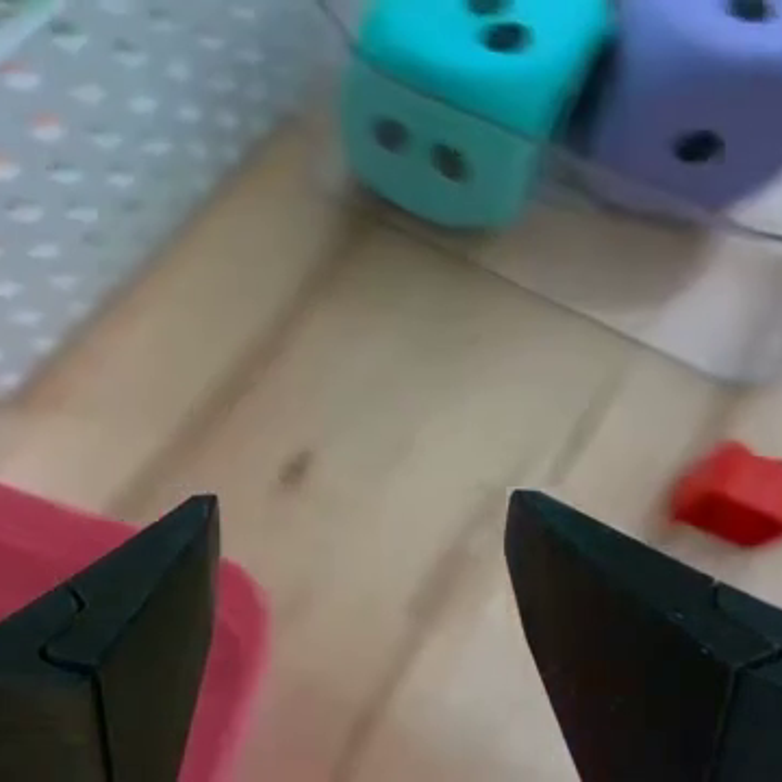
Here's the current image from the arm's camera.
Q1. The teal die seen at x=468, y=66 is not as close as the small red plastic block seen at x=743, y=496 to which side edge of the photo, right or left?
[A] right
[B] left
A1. [A] right

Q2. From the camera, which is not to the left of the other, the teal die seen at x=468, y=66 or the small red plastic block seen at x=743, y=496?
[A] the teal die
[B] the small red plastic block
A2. [B] the small red plastic block

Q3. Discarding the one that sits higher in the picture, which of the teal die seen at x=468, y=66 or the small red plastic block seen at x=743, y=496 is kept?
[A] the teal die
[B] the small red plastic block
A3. [B] the small red plastic block

